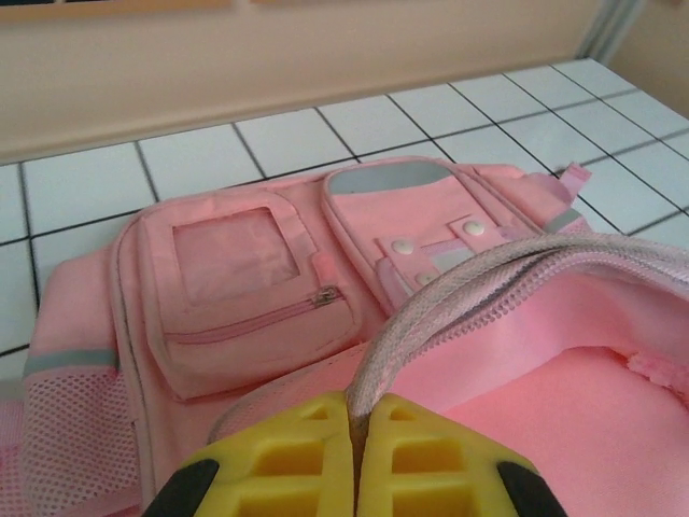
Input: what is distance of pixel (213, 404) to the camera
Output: 22.5 centimeters, roughly.
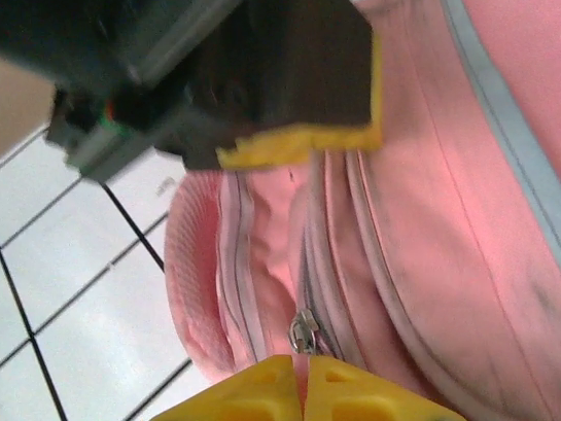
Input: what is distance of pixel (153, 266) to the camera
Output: 27.4 centimeters, roughly.
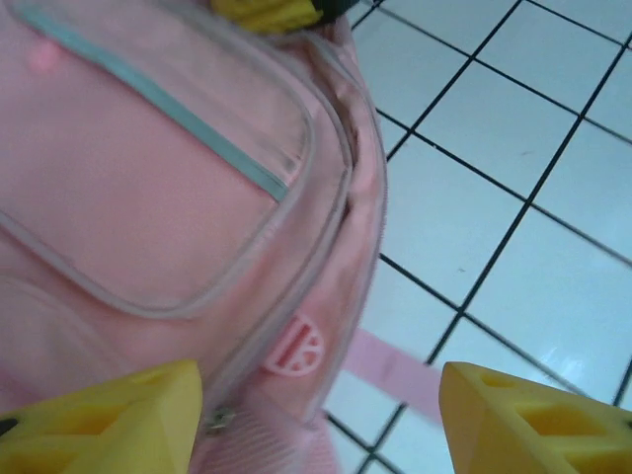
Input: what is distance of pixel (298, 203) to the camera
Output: 20.8 centimeters, roughly.
